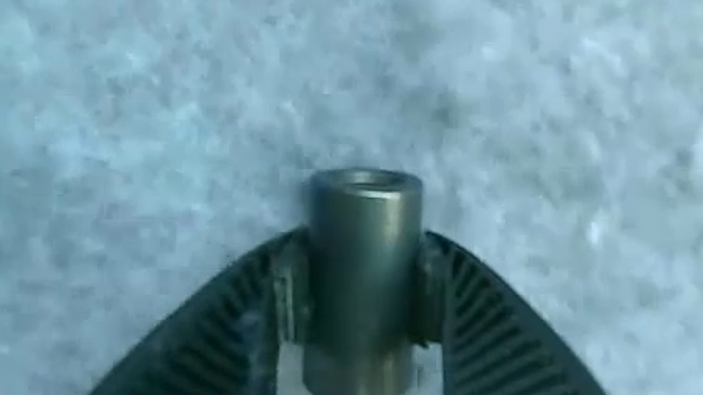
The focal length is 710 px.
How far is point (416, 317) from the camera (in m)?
0.114
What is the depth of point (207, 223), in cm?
12.5
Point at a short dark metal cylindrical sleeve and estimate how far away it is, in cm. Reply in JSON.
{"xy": [364, 209], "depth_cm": 10.7}
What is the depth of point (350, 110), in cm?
12.2
